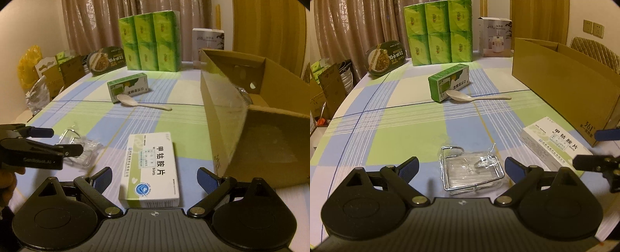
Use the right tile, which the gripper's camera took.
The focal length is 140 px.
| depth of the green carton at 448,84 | 324 mm. |
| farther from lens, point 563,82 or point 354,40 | Point 354,40. |
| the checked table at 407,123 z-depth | 273 mm. |
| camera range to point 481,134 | 244 mm. |
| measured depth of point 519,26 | 627 mm. |
